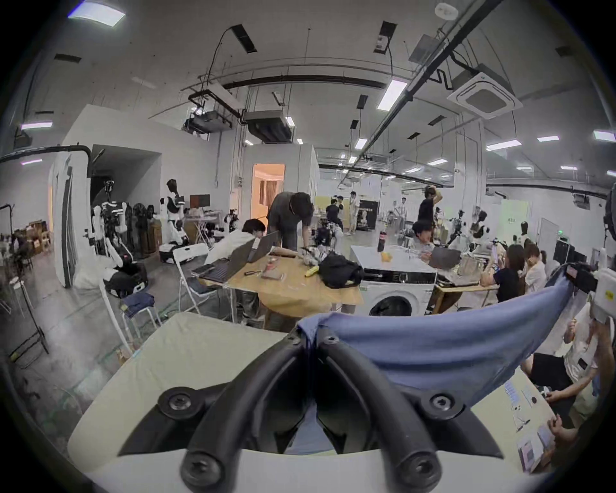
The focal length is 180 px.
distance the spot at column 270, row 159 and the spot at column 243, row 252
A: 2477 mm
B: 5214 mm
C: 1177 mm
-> B
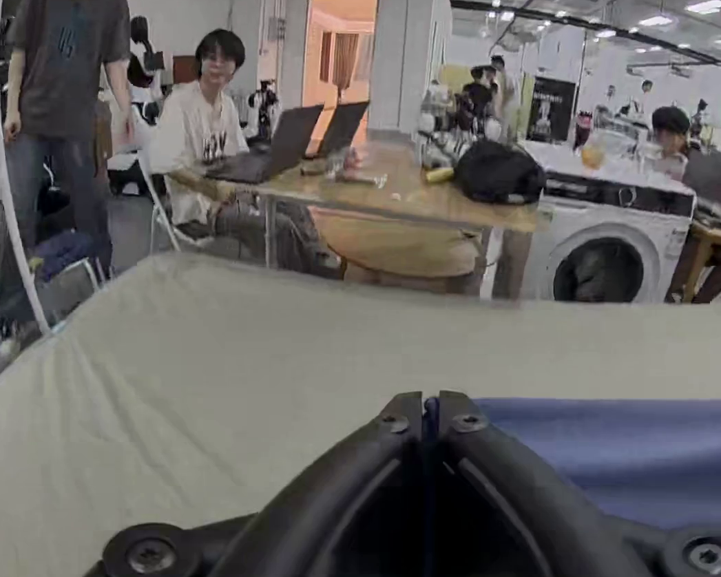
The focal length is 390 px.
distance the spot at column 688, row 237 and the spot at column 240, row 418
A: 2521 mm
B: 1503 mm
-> B
